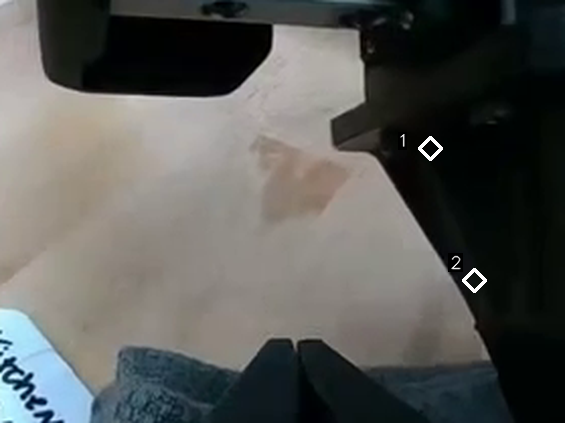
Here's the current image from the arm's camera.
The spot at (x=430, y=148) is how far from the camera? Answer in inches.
about 4.4 inches

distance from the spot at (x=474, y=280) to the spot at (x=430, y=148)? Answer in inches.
about 0.9 inches

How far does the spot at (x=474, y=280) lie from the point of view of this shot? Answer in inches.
about 4.2 inches

